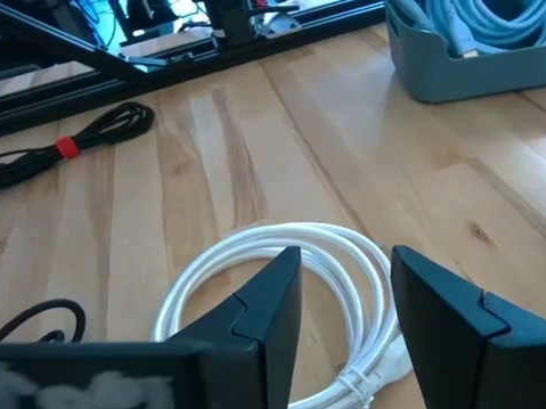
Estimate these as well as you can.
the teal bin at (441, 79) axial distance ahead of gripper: 26.5 centimetres.
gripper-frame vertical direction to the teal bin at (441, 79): Up.
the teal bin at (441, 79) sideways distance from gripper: 10.3 centimetres to the right.
